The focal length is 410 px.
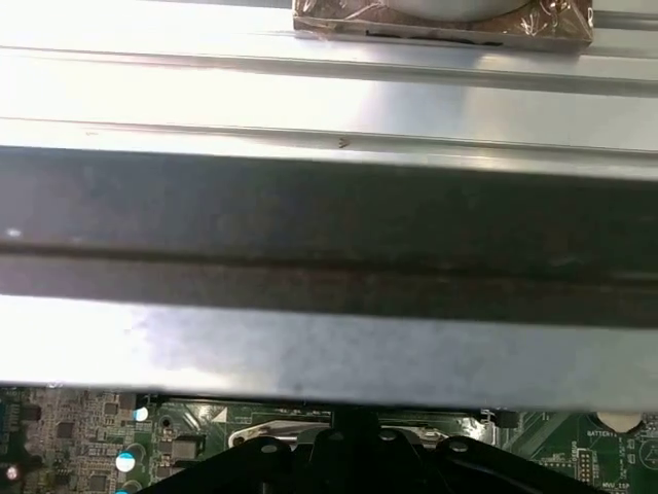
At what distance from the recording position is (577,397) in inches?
4.47

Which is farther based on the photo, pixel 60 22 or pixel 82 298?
pixel 60 22

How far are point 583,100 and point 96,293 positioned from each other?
0.247 metres

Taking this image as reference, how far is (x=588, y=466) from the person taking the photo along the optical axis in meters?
0.174

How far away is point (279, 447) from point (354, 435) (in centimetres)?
2.3

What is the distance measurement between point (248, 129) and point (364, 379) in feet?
0.497

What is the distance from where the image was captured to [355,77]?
0.219 m

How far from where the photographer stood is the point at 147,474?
17.1 centimetres

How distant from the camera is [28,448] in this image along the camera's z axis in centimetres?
17.1

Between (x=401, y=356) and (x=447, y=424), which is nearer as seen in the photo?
(x=401, y=356)

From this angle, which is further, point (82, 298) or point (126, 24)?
point (126, 24)

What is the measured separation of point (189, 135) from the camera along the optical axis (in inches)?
8.43

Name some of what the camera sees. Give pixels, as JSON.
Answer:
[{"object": "case wall", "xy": [329, 237]}]

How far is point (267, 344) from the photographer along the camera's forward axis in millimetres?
110

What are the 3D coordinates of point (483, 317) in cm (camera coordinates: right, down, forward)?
(4.2, 1.8, 10.9)

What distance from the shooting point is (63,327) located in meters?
0.110

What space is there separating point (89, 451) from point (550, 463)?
19.7 cm

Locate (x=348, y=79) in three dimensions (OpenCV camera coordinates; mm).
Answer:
(12, -92, 219)
